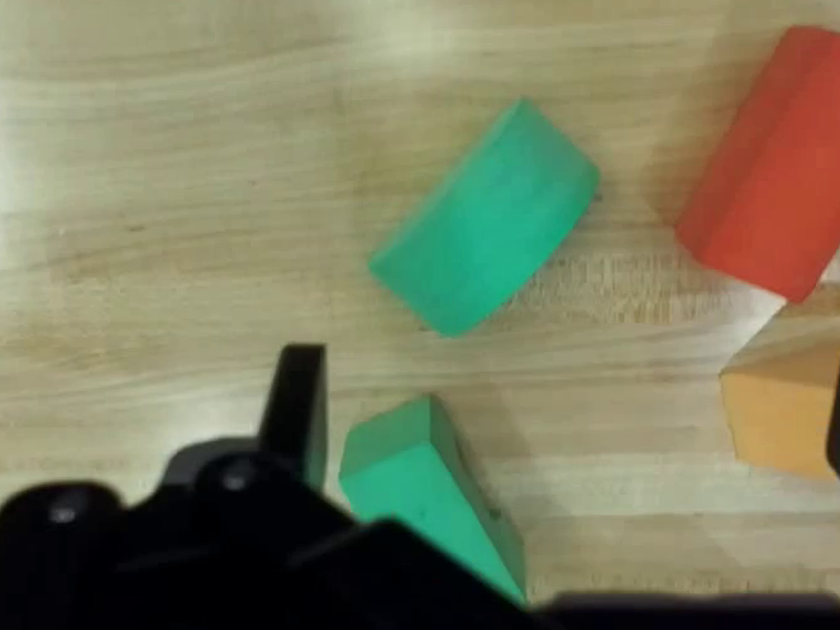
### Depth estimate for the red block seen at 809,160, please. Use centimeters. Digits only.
27.3

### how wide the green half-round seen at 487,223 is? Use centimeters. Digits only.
4.0

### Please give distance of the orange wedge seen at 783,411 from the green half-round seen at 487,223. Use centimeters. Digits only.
13.1

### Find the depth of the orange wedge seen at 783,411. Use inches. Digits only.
12.8

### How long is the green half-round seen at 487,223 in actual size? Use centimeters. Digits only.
7.6

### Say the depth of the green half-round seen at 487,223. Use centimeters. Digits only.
28.3

